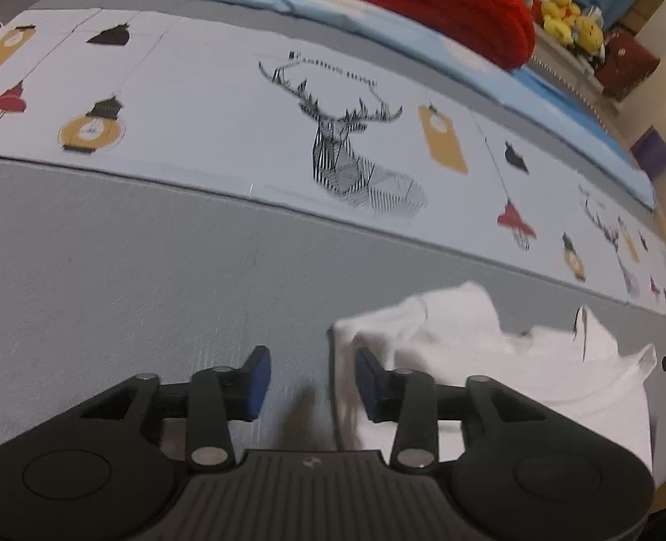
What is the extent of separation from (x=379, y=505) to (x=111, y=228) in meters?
0.250

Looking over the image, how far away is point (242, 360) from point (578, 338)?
0.398 meters

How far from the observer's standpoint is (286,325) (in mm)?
240

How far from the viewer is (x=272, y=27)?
432 mm

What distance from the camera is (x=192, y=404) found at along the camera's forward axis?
79 mm

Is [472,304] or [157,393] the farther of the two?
[472,304]

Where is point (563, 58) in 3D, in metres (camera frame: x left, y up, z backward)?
(-1.035, 0.927, -1.085)

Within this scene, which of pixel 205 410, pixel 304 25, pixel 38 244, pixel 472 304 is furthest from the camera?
pixel 304 25

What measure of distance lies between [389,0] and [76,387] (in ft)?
2.798

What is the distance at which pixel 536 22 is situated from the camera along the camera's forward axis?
3.491ft

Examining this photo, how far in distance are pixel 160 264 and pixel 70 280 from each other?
0.224 ft

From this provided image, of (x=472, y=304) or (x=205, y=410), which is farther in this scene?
(x=472, y=304)

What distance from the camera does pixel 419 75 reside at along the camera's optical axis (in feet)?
1.718

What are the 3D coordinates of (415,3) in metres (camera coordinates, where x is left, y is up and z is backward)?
(-0.194, 0.599, -0.607)

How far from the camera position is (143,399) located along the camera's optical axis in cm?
7.6

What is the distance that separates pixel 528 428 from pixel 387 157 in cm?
34.3

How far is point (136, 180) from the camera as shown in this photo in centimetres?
24.4

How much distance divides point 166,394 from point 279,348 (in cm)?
14.6

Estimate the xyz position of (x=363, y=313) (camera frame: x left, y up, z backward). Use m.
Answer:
(-0.024, -0.033, -0.268)

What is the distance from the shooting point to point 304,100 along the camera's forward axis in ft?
1.194

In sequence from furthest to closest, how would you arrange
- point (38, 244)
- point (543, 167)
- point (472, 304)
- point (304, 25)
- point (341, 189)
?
point (543, 167)
point (304, 25)
point (341, 189)
point (472, 304)
point (38, 244)

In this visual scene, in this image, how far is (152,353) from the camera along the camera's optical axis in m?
0.195

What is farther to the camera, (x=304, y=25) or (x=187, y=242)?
(x=304, y=25)
